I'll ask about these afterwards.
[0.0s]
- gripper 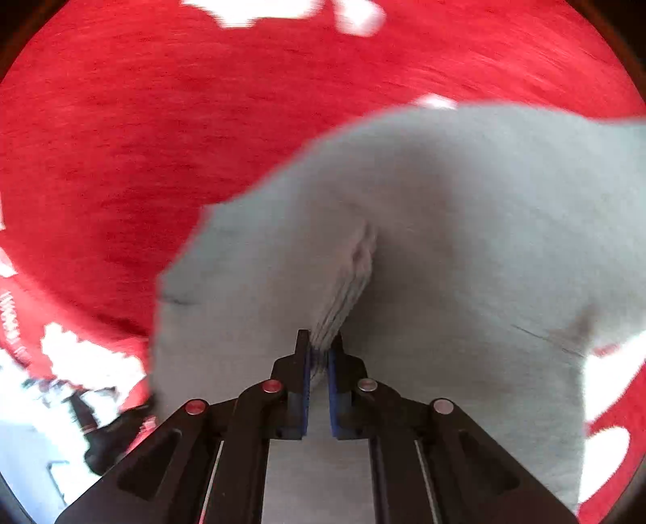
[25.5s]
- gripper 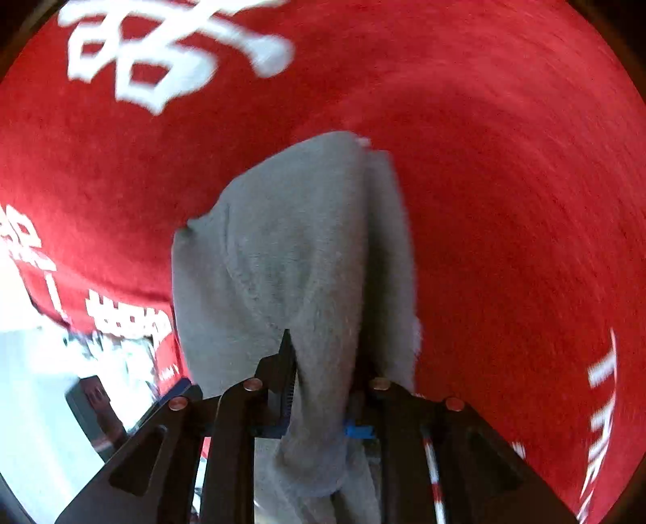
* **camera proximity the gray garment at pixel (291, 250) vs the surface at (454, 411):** The surface at (454, 411)
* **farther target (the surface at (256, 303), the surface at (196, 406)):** The surface at (256, 303)
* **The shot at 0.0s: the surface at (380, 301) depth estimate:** 4.5 in
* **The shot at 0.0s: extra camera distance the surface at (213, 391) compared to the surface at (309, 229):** 1.6 in
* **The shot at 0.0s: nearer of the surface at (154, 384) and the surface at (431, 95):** The surface at (431, 95)
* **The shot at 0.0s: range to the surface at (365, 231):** 5.0 in
